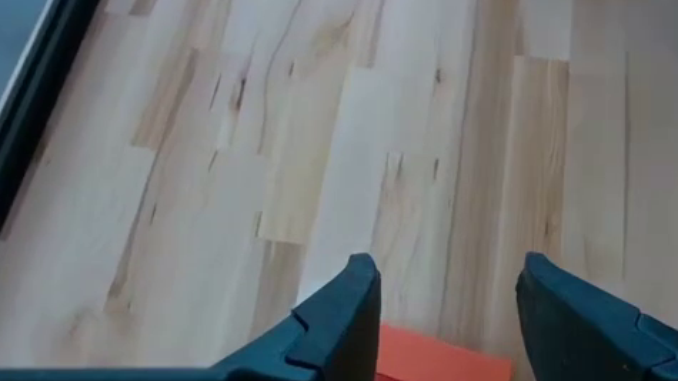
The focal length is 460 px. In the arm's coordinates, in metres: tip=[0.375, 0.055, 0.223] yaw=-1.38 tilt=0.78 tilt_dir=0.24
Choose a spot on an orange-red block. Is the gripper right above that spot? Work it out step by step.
Orange-red block: at (436, 368)
Where the gripper would land: (439, 358)
Error right in the image ≈ -0.002 m
Error up in the image ≈ -0.006 m
Image right, in the arm's axes = (cos(yaw), sin(yaw)) = (cos(-1.38), sin(-1.38)) = (0.190, -0.982)
Image up, in the arm's axes = (-sin(yaw), cos(yaw)) = (0.982, 0.190)
Move = error right * image right + error up * image up = -0.002 * (0.190, -0.982) + (-0.006) * (0.982, 0.190) = (-0.006, 0.001) m
New position = tip + move = (0.375, 0.055) + (-0.006, 0.001) = (0.369, 0.056) m
Distance to move = sqrt((-0.006)^2 + 0.001^2) = 0.006 m
Lined up (within 0.02 m)? 0.006 < 0.02, so yes
